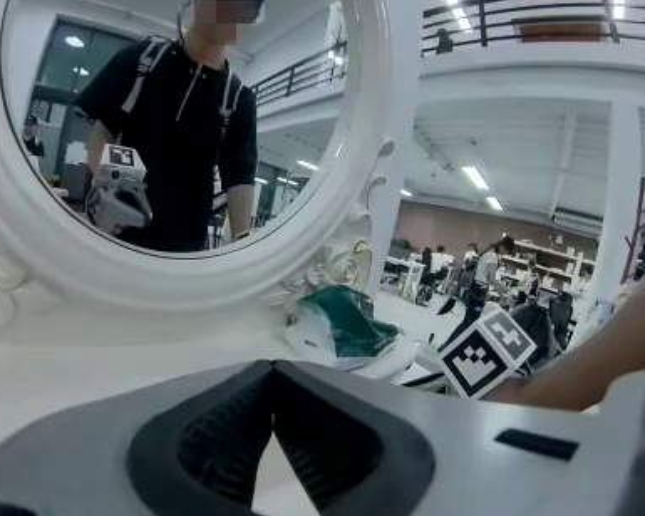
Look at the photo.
**Question:** Checking: how far is the spot at pixel (322, 230) from the spot at pixel (156, 359)? In cm, please.
**Answer:** 25.7 centimeters.

**Question:** Is it the spot at pixel (334, 317) or the spot at pixel (118, 315) that's closer to the camera?
**Answer:** The spot at pixel (118, 315).

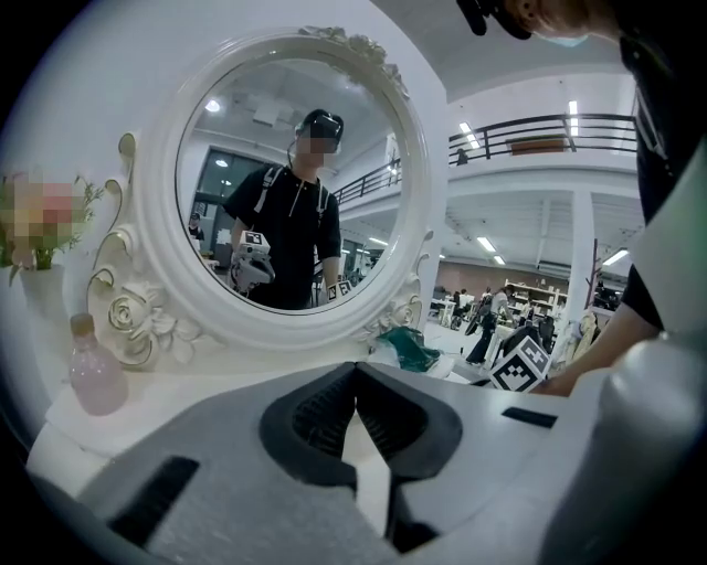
**Question:** Checking: how far is the spot at pixel (347, 343) from the spot at pixel (310, 331)? In cm, please.
**Answer:** 8.9 centimeters.

**Question:** Is it the spot at pixel (375, 344) or the spot at pixel (238, 379) that's closer to the camera?
**Answer:** The spot at pixel (238, 379).

